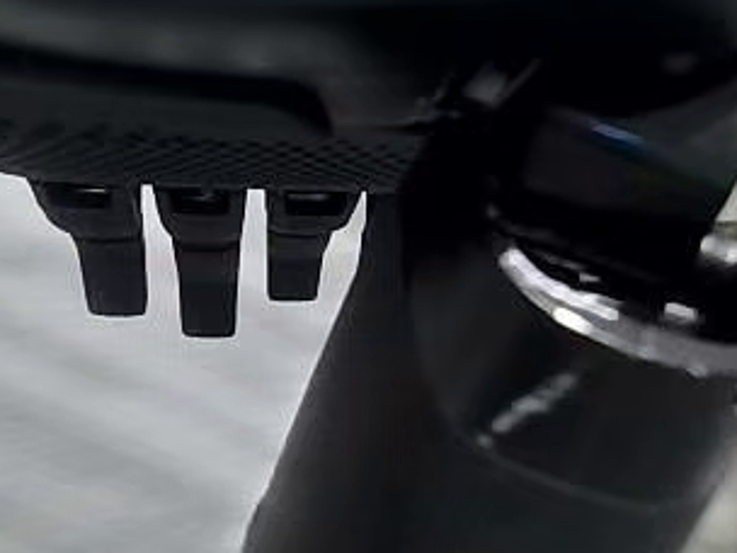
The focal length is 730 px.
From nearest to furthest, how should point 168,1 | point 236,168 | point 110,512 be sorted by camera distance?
point 168,1
point 236,168
point 110,512

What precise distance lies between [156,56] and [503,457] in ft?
0.15

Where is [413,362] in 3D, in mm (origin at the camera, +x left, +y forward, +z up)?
(-4, 73, -9)

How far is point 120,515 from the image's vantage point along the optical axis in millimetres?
551

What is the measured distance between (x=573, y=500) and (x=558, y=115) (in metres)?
0.04

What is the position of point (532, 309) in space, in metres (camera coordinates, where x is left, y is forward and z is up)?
(-0.014, 0.065, -0.003)

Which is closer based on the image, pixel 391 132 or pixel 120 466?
pixel 391 132

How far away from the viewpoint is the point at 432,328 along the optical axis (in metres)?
0.07

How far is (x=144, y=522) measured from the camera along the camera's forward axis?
558mm

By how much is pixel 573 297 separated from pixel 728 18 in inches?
0.98

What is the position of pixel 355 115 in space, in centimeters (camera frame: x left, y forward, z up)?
(0.1, 6.8, 1.5)

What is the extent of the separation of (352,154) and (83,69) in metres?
0.03

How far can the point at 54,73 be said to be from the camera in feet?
0.20

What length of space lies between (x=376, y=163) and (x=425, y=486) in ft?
0.11

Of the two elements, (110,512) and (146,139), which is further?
(110,512)

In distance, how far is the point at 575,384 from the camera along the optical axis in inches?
2.57

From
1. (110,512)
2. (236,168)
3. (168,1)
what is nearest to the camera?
(168,1)

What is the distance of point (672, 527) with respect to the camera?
71 millimetres

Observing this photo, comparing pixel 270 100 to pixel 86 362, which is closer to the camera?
pixel 270 100

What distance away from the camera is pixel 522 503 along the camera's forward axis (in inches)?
2.74

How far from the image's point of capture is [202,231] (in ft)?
0.43

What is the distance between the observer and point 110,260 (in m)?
0.13
